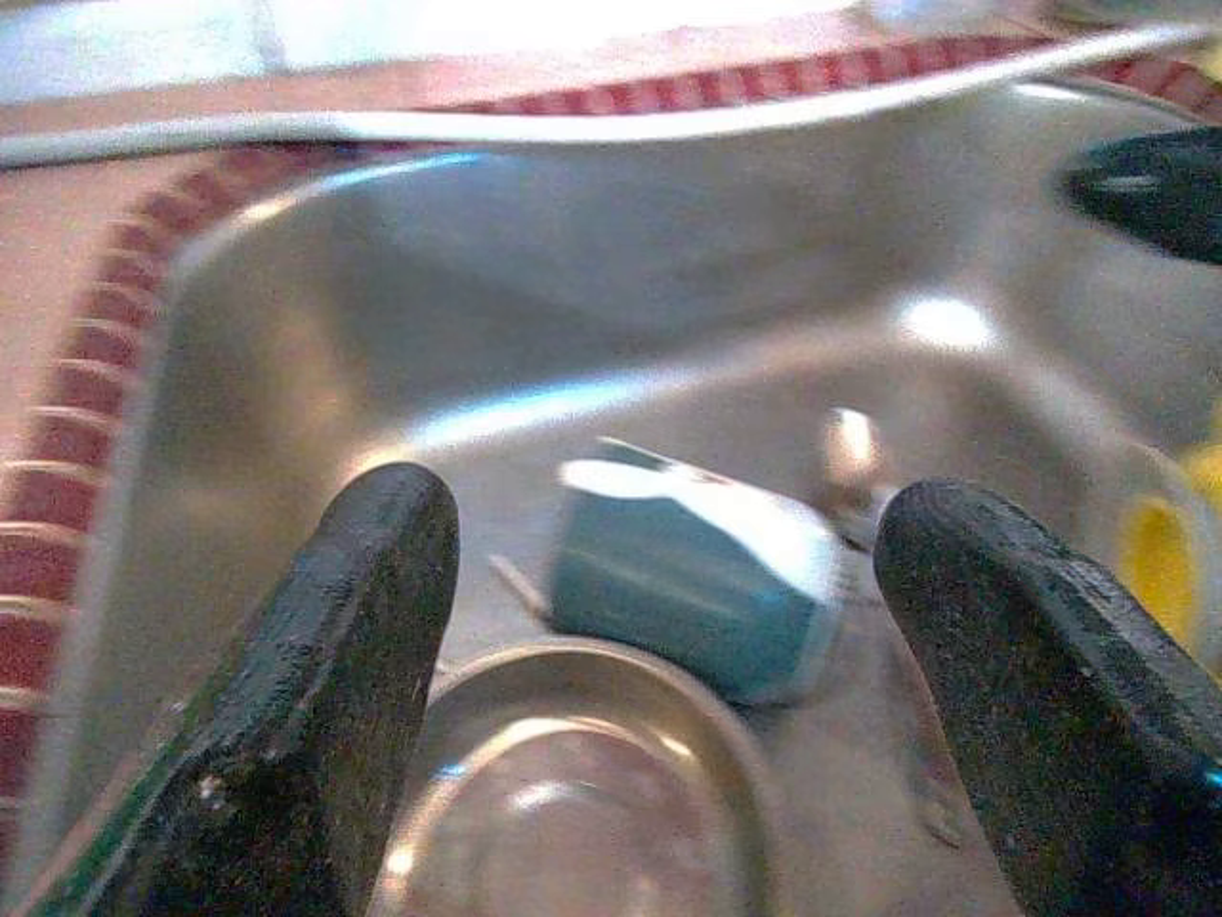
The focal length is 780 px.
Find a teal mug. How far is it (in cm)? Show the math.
Location: (695, 583)
Edges: (556, 531), (834, 625)
Apparent span = sqrt((834 - 556)^2 + (625 - 531)^2) = 293 px
Real span ≈ 10.0 cm
Distance from the camera = focal length * real span / apparent span = 780 * 10.0 / 293 = 26.6 cm
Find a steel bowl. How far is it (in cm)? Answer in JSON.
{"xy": [554, 812], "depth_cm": 24.9}
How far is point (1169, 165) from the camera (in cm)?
17.8
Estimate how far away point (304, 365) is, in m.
0.301
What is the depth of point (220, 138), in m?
0.283
